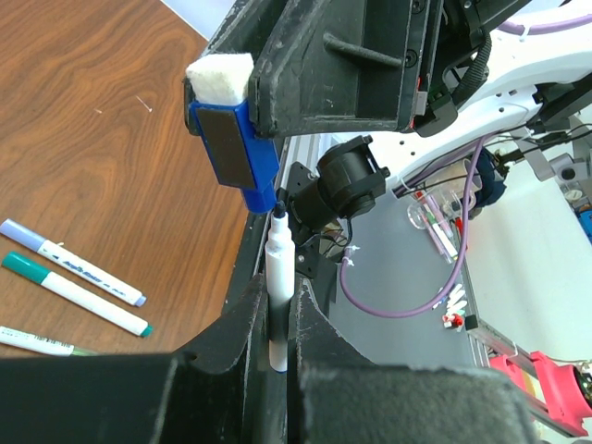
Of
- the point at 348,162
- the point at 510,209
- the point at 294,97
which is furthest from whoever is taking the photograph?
the point at 510,209

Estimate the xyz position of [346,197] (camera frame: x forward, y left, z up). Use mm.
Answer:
(443, -54, 34)

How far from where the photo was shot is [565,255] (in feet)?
7.311

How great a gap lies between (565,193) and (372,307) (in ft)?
8.355

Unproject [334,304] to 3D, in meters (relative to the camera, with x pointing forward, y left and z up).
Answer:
(0.502, -0.045, -0.111)

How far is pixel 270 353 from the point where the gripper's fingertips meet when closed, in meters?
0.029

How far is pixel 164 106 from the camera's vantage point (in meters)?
0.458

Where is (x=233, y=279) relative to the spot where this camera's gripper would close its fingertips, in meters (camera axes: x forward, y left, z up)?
(0.265, 0.070, -0.038)

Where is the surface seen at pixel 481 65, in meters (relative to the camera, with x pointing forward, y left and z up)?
(0.259, -0.130, 0.116)

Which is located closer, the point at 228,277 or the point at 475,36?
the point at 475,36

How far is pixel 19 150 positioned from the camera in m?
0.314

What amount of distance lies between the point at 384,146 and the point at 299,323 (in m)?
0.380

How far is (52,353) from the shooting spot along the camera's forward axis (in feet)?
0.854

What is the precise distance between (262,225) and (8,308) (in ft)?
0.933

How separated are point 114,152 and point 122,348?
203mm

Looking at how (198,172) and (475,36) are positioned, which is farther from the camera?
(198,172)

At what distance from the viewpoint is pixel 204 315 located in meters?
0.365

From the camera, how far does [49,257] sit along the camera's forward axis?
0.288 metres

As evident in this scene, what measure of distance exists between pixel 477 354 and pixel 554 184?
2349 mm

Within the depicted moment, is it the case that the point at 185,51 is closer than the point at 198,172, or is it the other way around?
the point at 198,172

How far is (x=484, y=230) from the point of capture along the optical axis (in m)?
2.701

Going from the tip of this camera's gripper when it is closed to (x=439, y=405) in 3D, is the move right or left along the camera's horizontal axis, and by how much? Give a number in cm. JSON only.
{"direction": "right", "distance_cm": 2.0}

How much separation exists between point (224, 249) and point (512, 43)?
34.6 centimetres

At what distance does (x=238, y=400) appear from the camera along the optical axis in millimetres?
71

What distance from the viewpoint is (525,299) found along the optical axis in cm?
224.9

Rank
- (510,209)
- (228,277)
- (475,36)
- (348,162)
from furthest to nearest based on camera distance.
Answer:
(510,209) → (348,162) → (228,277) → (475,36)

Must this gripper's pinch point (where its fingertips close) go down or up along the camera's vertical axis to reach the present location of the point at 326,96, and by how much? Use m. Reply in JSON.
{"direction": "up", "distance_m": 0.062}
